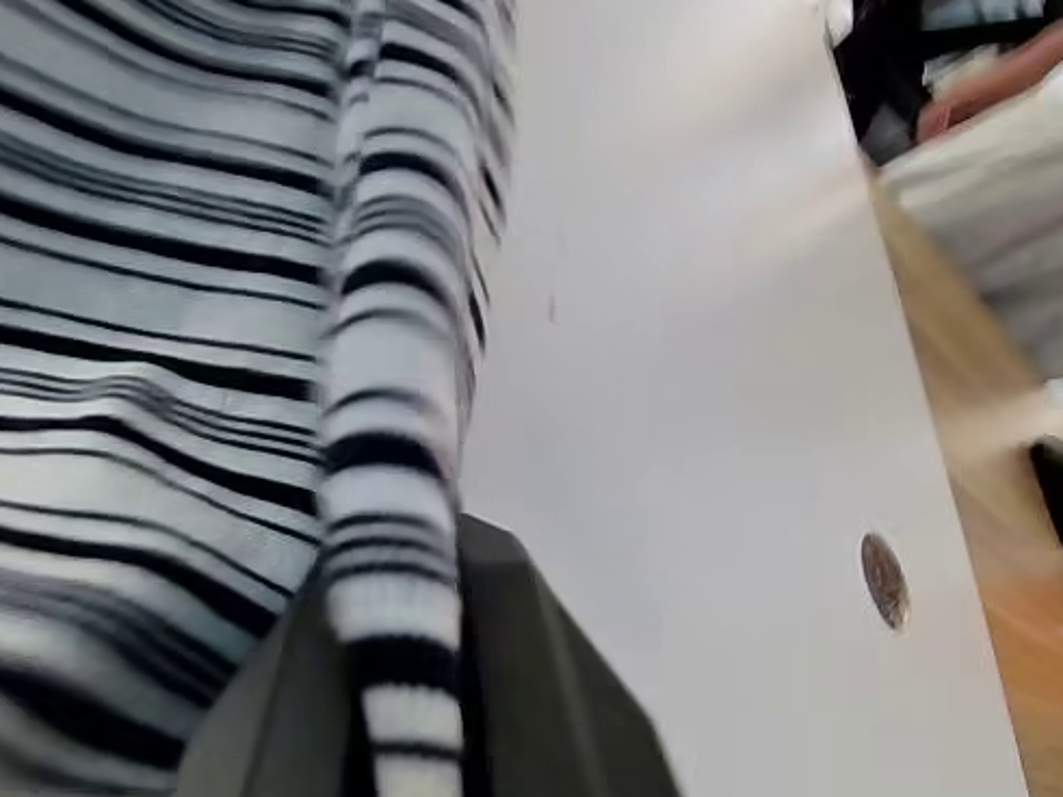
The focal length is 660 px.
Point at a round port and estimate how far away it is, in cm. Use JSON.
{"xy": [884, 579], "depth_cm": 28.3}
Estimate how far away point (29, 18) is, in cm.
11.8
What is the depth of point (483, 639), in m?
0.07
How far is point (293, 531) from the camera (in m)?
0.09
